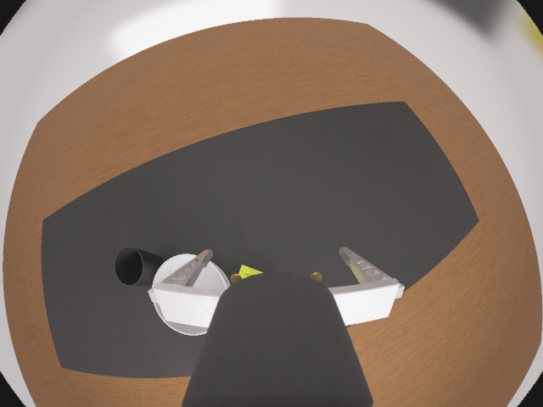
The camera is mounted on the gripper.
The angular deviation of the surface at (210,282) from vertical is 90°.
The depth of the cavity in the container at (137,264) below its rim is 87 mm.
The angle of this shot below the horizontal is 68°.
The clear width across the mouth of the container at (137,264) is 68 mm.
